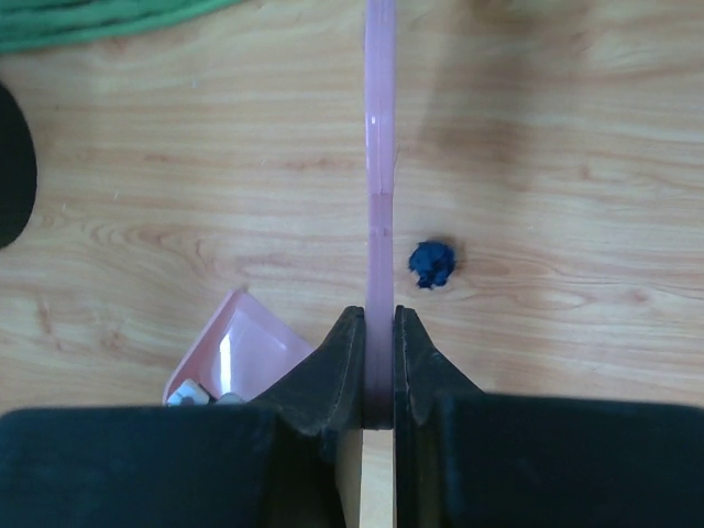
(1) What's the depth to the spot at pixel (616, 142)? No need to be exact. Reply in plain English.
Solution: The camera sees the spot at pixel (616, 142) at a depth of 0.27 m.
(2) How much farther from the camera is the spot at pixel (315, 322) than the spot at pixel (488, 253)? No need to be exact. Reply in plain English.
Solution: The spot at pixel (315, 322) sits deeper in the scene than the spot at pixel (488, 253), by 0.06 m.
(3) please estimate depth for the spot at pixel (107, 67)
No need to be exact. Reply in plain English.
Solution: Seen from the camera, the spot at pixel (107, 67) lies at a depth of 0.40 m.
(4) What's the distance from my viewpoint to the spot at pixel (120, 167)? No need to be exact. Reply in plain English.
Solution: The spot at pixel (120, 167) has a depth from the camera of 0.42 m.
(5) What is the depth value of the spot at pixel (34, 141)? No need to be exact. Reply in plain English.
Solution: From the viewpoint of this photo, the spot at pixel (34, 141) is 0.45 m away.
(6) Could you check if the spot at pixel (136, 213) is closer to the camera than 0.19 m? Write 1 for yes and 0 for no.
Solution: 0
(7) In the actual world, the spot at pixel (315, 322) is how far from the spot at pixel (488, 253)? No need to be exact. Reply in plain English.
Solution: A string stretched from the spot at pixel (315, 322) to the spot at pixel (488, 253) would measure 0.14 m.
